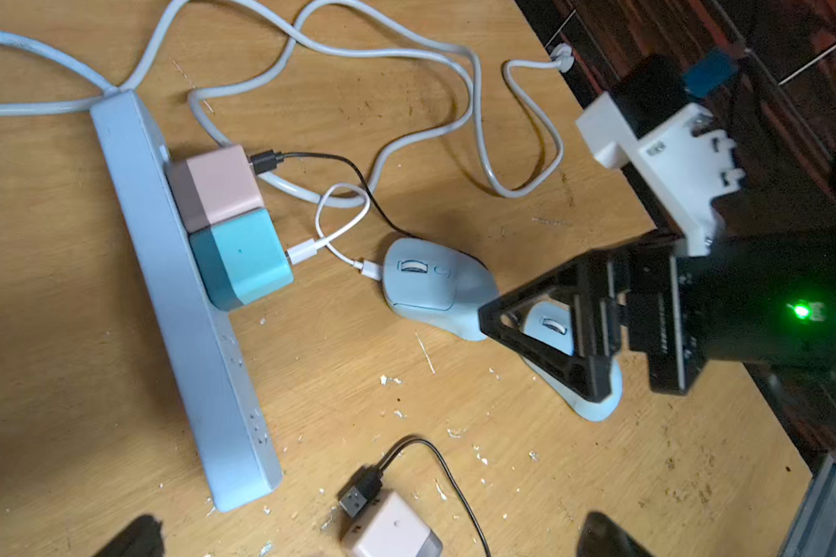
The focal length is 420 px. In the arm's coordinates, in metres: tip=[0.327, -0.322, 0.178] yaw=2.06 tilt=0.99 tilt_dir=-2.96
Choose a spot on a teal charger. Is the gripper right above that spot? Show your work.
Teal charger: pixel (235, 249)
Going straight down, the gripper lands at: (236, 522)
Gap right in the picture ≈ -0.025 m
Gap up in the picture ≈ 0.123 m
Picture right, in the arm's axes = (cos(yaw), sin(yaw)) = (cos(2.06), sin(2.06)) = (-0.470, 0.883)
Picture up, in the arm's axes = (-sin(yaw), cos(yaw)) = (-0.883, -0.470)
Move = gap right × picture right + gap up × picture up = -0.025 × (-0.470, 0.883) + 0.123 × (-0.883, -0.470) = (-0.097, -0.080) m
Goal = tip + move = (0.327, -0.322) + (-0.097, -0.080) = (0.230, -0.402) m
Distance to move = √((-0.097)² + (-0.080)²) = 0.126 m
Lined up (within 0.02 m)? 0.126 ≥ 0.02, so no
